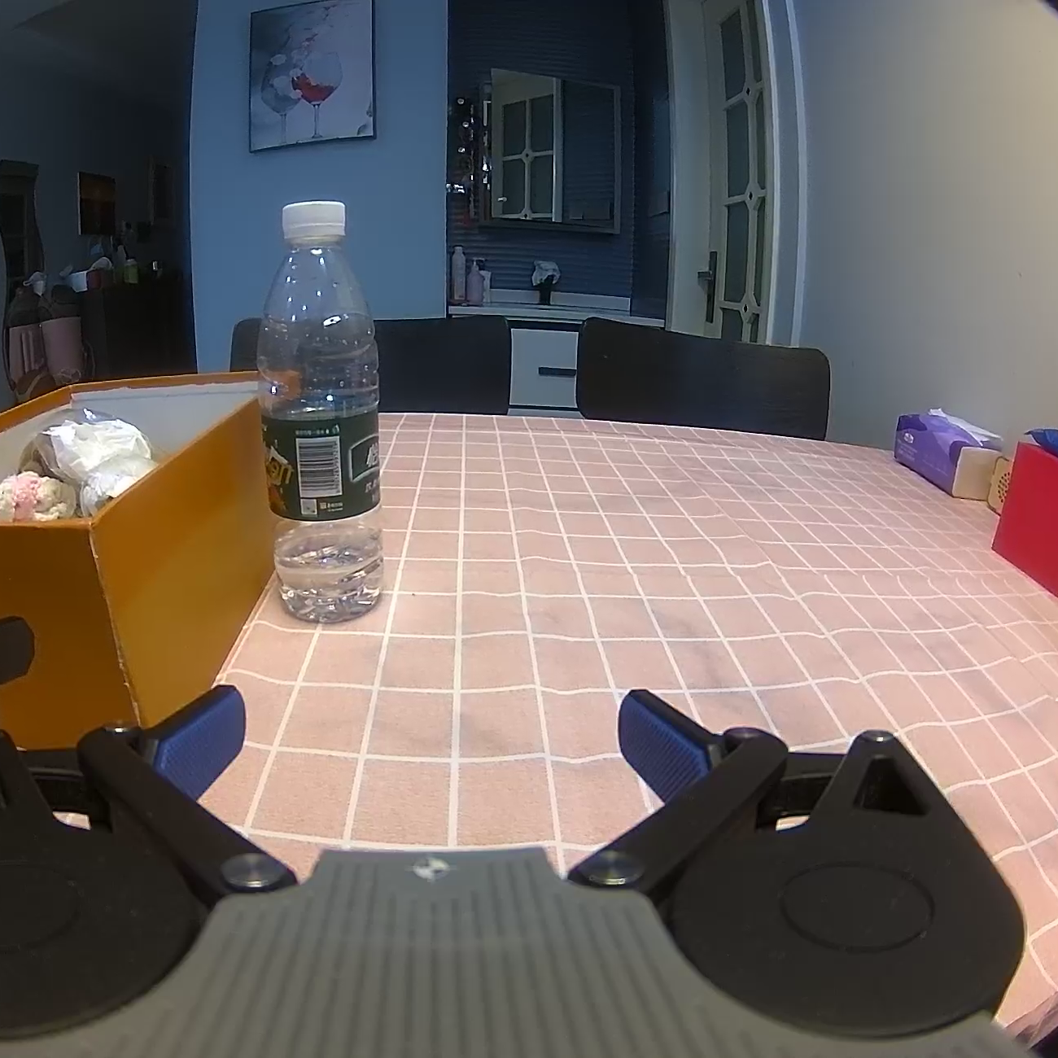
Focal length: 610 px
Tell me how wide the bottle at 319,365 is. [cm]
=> 6
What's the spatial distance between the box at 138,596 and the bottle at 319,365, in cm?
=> 14
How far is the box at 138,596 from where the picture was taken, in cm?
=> 21
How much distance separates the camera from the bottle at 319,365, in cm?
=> 28
